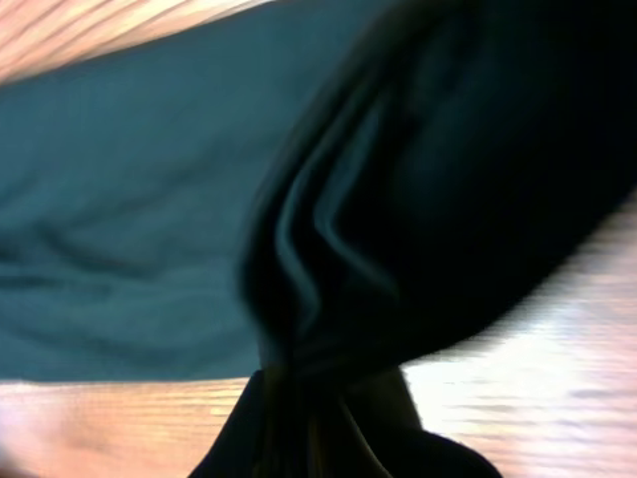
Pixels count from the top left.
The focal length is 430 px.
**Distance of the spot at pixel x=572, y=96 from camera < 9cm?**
No.

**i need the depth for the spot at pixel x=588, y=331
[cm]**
~19.6cm.

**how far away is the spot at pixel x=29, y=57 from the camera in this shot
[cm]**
~22.1cm.

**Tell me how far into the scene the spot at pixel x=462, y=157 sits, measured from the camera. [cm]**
~17.2cm.

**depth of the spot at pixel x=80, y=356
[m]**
~0.309m.

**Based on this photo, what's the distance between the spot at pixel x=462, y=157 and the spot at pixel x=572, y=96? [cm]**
~4.1cm.

